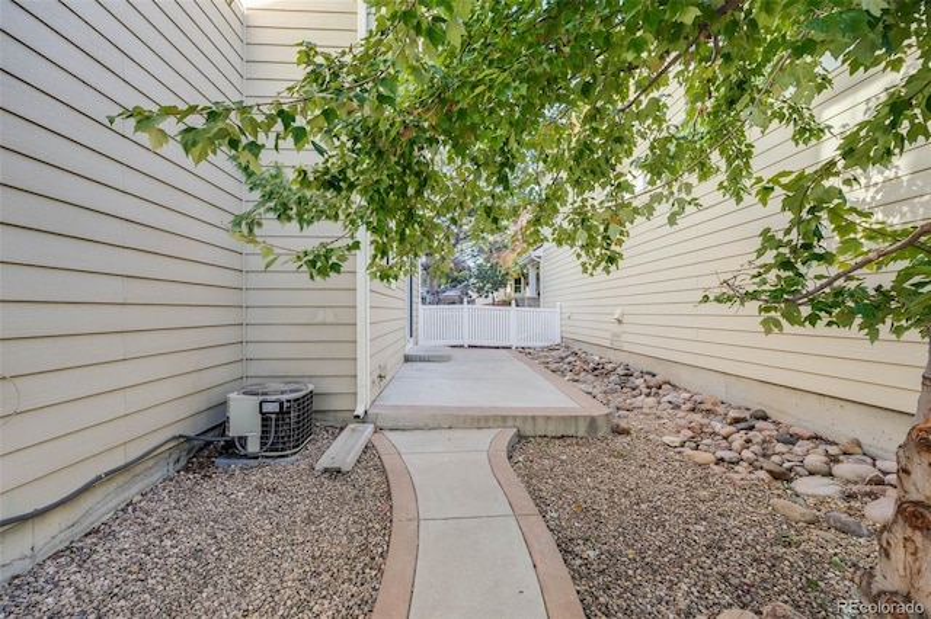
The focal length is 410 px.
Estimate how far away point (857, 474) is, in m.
2.80
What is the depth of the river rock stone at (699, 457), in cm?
322.9
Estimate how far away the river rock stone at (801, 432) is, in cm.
354.9
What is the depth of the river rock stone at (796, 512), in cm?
238.3
